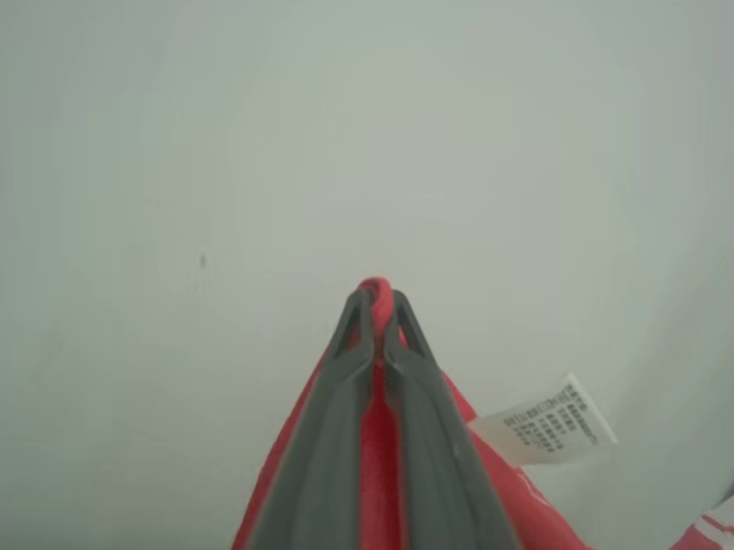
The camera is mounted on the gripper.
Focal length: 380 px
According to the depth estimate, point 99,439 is 330 mm from the camera.
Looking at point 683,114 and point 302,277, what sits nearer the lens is point 302,277.
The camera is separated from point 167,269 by 317 mm.
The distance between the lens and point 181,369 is 344 mm.
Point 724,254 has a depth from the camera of 584 mm.
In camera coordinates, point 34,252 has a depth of 276 mm.
